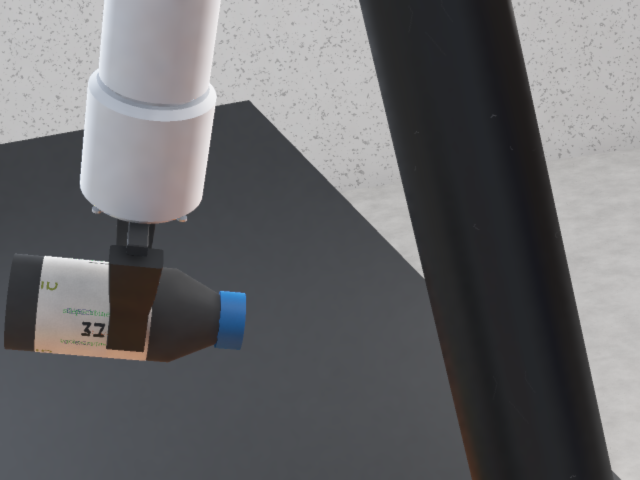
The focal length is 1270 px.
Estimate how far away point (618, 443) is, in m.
2.191
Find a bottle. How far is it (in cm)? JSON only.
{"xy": [81, 312], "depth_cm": 63.1}
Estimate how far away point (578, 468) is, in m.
0.428
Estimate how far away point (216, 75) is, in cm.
375.2
